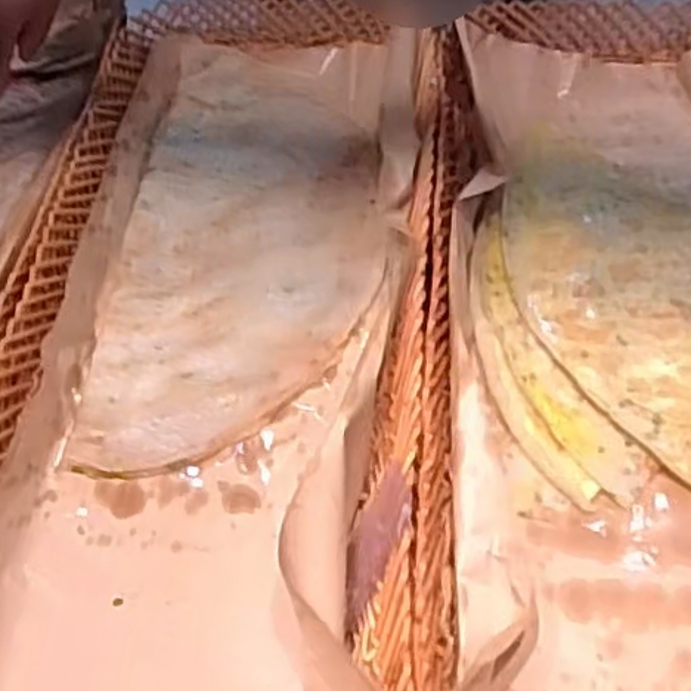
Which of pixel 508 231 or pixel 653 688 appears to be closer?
pixel 653 688

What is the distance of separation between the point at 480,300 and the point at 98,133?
360 mm

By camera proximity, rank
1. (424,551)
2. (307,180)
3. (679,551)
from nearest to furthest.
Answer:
(424,551), (679,551), (307,180)

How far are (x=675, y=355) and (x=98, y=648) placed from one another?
46.8cm

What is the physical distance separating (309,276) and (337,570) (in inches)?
11.68

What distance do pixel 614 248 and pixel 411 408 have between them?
264 mm

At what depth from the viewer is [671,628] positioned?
615 mm

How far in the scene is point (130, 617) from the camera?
2.003 feet

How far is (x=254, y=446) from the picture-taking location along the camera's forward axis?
697 millimetres

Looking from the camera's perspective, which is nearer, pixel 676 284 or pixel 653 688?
pixel 653 688

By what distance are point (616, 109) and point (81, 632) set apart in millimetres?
679

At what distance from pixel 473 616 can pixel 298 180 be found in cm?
43.3

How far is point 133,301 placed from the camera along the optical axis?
75.6cm

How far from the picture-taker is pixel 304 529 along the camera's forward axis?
1.845 ft

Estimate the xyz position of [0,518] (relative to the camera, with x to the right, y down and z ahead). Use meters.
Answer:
(-0.236, 0.119, 0.626)

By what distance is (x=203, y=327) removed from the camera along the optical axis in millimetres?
753

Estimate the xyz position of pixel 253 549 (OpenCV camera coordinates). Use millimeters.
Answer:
(-64, 142, 645)

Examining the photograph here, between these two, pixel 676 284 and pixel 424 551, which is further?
pixel 676 284

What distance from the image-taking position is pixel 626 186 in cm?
84.3

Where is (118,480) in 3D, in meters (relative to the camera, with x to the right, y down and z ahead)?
(-0.165, 0.098, 0.671)

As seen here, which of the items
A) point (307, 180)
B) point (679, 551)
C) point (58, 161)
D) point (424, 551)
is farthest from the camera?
point (307, 180)

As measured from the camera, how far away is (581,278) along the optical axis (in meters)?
0.78

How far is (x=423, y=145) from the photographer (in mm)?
799
